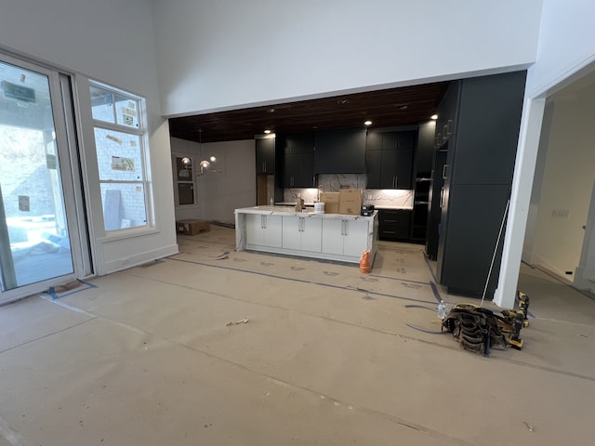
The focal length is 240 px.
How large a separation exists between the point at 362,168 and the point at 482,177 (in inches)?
140

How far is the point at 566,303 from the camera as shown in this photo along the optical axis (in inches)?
113

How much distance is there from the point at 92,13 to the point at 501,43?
5.04 metres

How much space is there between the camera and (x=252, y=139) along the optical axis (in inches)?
302

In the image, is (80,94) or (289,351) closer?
(289,351)

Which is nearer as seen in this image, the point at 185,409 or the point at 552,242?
the point at 185,409

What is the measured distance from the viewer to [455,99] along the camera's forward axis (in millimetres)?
2920

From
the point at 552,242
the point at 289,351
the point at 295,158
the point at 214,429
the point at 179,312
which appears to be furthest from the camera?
the point at 295,158

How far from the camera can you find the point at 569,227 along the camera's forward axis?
4102 mm

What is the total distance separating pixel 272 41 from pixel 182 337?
388cm

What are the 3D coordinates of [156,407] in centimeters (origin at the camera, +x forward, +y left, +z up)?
(147, 85, -112)

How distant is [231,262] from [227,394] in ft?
9.29

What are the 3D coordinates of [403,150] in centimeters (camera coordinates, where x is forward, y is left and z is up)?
(589, -259, 177)

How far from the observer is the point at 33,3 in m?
2.76

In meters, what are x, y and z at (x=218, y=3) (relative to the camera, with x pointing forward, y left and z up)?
(3.72, 1.21, 3.38)

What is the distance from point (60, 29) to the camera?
3.01 meters

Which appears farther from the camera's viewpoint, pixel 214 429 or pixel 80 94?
pixel 80 94

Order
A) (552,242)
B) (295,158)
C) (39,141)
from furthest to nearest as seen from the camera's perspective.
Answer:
(295,158)
(552,242)
(39,141)

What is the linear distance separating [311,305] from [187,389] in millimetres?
1466

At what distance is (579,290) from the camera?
3221 millimetres

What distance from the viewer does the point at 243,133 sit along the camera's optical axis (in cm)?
697

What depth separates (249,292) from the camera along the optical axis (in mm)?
3084

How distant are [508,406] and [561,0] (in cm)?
320
